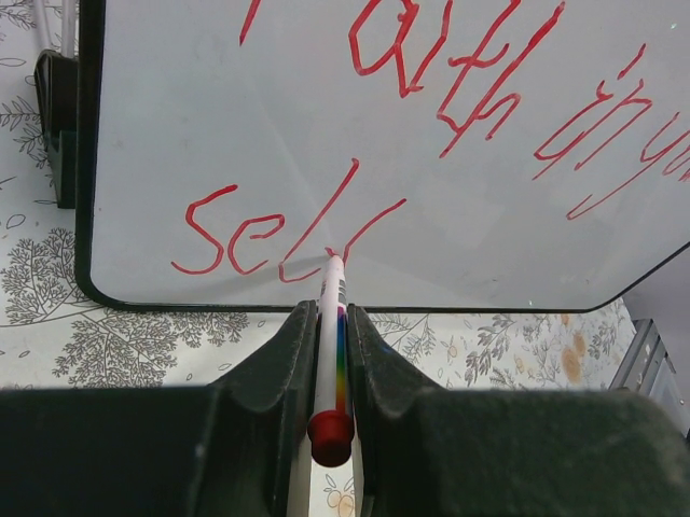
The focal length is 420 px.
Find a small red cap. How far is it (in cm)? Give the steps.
Pixel: (331, 428)
Opposite edges: (330, 410), (330, 466)
Size in the image = 466 − 410 = 56 px
Real size ≈ 1.1 cm
Depth = focal length × real size ÷ size in the image = 420 × 1.1 ÷ 56 = 8.3 cm
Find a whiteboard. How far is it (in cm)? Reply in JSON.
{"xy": [490, 155], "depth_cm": 19.0}
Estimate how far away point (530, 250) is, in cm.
26.4
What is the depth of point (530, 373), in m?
0.410
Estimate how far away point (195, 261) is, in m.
0.183
